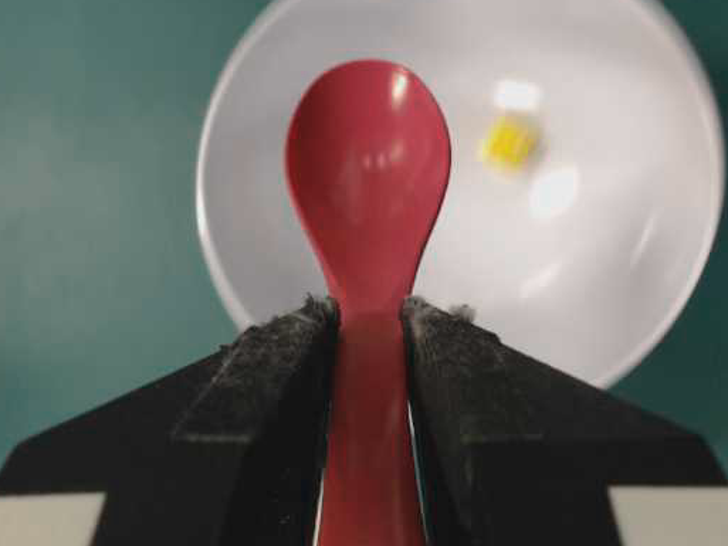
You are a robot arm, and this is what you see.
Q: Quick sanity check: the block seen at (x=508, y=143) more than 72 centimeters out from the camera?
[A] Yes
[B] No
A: [B]
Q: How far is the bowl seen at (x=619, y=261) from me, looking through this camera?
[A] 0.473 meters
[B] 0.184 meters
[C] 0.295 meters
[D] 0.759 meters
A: [C]
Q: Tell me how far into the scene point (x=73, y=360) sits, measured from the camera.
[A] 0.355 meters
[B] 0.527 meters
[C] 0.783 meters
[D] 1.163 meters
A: [A]
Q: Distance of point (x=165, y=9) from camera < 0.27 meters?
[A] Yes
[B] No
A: [B]
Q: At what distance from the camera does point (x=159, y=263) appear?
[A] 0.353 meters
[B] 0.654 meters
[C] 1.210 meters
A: [A]
